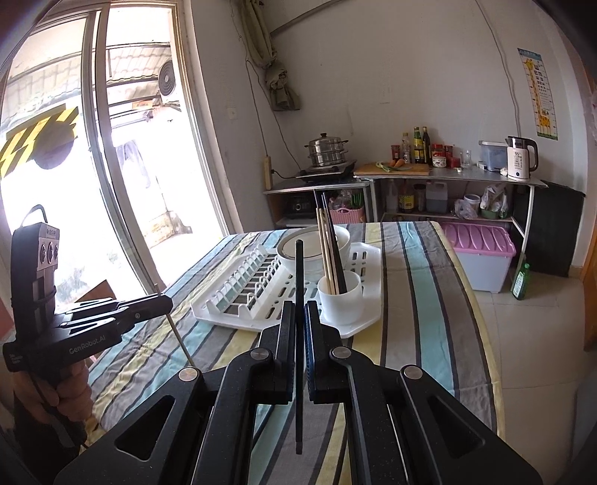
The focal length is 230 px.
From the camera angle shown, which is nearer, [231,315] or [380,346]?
[380,346]

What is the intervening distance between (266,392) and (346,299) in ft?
0.886

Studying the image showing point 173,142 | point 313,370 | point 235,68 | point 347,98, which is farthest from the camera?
point 173,142

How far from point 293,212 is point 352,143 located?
690mm

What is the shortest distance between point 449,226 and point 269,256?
51.10 inches

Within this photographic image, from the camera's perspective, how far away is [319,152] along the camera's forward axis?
1394 mm

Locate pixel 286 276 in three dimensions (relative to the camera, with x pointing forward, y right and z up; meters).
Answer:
(0.515, -0.023, -0.059)

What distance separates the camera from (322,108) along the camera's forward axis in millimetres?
1514

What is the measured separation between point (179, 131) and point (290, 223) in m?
2.016

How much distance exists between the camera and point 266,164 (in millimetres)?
1483

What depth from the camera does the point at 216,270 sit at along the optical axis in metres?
0.626

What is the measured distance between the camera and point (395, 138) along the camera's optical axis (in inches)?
54.18

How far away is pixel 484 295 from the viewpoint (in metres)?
1.057

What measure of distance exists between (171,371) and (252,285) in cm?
26.3

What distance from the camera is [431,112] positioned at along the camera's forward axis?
3.759 feet

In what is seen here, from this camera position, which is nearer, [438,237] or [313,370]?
[313,370]

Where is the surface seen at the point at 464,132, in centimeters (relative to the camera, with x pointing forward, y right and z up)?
(107.9, 112.5, 79.2)

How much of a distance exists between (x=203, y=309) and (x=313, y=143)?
1287mm

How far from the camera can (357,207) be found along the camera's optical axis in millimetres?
1354

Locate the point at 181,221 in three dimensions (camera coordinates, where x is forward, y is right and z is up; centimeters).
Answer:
(314.8, -174.0, 43.2)

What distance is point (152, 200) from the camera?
2.746m

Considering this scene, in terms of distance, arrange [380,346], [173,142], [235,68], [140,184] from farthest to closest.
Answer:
[173,142]
[140,184]
[235,68]
[380,346]

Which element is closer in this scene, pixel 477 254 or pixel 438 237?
pixel 438 237
